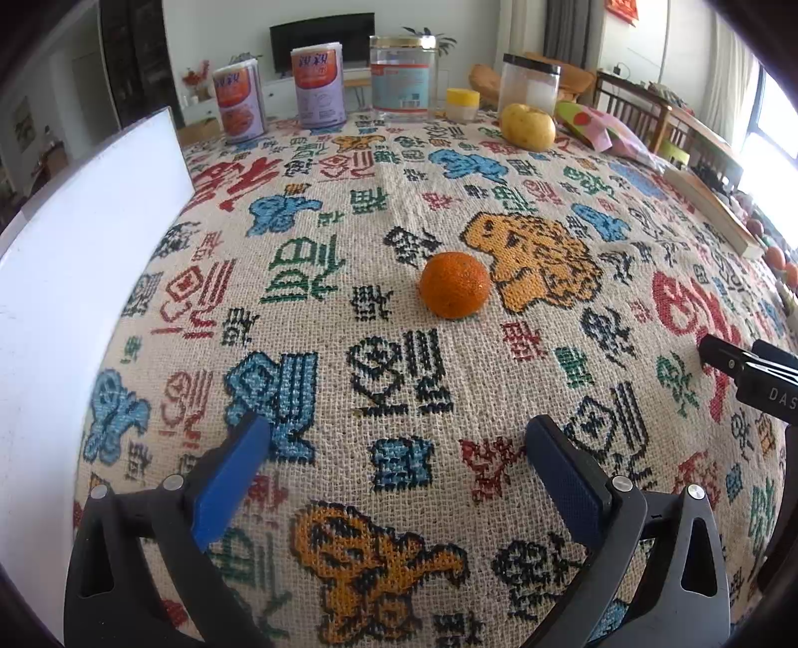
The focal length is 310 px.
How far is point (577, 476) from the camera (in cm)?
6.9
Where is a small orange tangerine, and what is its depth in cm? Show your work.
Position in the image: (455, 284)
Endpoints: (422, 274), (487, 296)
Apparent size = √((487 − 422)² + (296 − 274)²) = 69 px
Real size ≈ 3.1 cm
Depth = focal length × real size ÷ apparent size = 310 × 3.1 ÷ 69 = 13.9 cm
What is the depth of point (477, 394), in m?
0.121
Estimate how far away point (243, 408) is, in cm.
11.6
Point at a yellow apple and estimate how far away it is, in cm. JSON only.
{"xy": [527, 127], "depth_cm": 26.5}
